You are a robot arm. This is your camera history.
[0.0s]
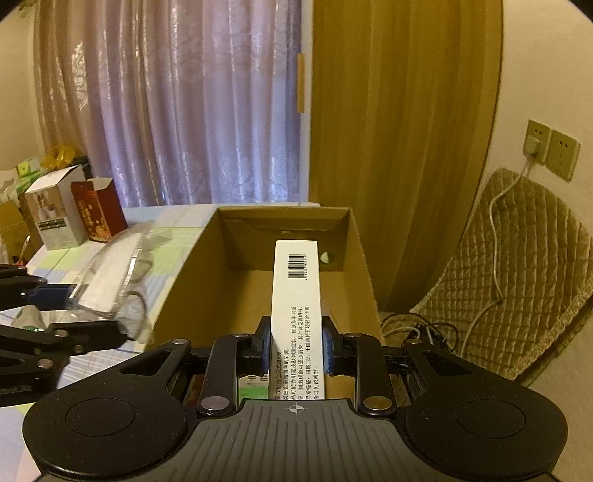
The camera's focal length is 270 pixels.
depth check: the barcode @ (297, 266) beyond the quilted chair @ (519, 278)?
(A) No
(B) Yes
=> (A) No
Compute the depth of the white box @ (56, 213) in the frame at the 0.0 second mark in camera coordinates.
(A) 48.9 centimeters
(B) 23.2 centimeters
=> (A) 48.9 centimeters
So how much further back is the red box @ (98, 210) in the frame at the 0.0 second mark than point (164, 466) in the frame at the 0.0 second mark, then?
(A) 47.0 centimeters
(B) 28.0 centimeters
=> (A) 47.0 centimeters
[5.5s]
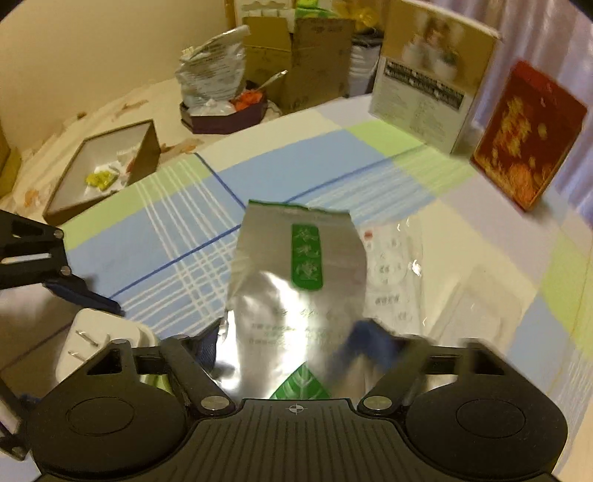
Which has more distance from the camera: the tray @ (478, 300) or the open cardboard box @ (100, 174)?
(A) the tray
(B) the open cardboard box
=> (B) the open cardboard box
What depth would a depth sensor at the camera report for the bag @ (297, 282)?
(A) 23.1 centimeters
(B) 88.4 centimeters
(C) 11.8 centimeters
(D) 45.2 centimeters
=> (C) 11.8 centimeters
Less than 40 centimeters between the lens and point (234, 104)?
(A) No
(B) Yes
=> (A) No
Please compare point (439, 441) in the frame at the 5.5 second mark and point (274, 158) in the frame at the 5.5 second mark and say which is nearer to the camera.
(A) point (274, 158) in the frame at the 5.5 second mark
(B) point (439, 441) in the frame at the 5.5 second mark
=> (B) point (439, 441) in the frame at the 5.5 second mark
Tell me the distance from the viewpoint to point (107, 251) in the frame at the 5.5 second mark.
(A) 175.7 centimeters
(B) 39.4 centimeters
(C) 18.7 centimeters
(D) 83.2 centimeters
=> (C) 18.7 centimeters
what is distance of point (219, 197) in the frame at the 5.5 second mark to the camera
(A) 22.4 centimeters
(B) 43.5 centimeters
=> (A) 22.4 centimeters
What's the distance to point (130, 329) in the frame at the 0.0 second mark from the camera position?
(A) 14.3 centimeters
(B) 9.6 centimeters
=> (A) 14.3 centimeters
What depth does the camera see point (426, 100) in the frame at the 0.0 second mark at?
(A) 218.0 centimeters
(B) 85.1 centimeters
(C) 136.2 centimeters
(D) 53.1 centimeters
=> (D) 53.1 centimeters
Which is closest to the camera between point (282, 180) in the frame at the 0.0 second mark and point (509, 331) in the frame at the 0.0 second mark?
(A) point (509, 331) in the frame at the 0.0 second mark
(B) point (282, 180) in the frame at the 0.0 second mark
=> (A) point (509, 331) in the frame at the 0.0 second mark
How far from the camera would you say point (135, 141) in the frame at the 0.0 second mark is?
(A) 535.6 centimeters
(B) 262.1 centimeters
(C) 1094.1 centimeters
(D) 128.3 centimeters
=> (D) 128.3 centimeters
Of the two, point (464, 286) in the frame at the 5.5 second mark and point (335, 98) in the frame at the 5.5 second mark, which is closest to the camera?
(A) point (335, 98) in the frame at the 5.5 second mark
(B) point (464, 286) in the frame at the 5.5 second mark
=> (B) point (464, 286) in the frame at the 5.5 second mark
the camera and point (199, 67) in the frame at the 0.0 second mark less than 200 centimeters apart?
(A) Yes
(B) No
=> (A) Yes
